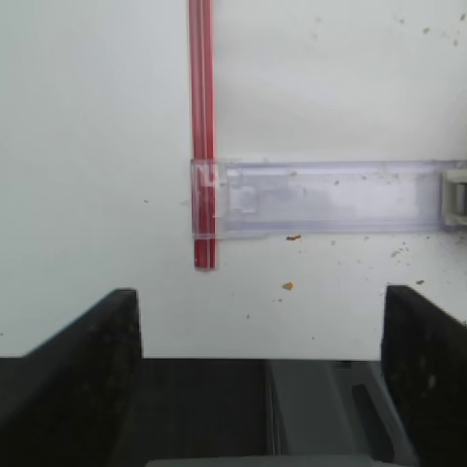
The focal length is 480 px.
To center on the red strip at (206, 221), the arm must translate left.
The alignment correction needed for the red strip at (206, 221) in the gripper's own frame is 26 mm left and 22 mm down.
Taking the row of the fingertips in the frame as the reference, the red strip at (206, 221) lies above it.
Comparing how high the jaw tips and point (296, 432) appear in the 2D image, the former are higher.
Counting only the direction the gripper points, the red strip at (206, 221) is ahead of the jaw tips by 119 mm.
